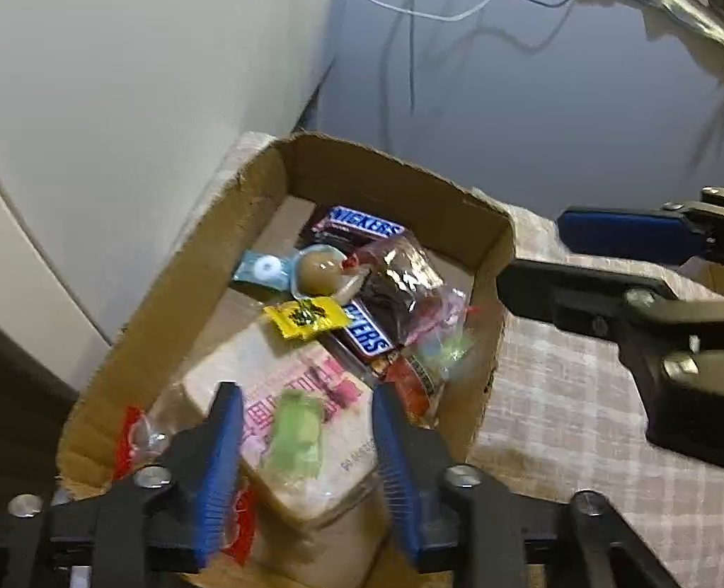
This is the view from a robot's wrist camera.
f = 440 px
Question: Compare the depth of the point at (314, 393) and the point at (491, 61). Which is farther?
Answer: The point at (491, 61).

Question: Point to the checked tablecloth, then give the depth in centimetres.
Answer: (562, 427), 27 cm

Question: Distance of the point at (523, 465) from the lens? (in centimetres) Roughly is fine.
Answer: 26 cm.

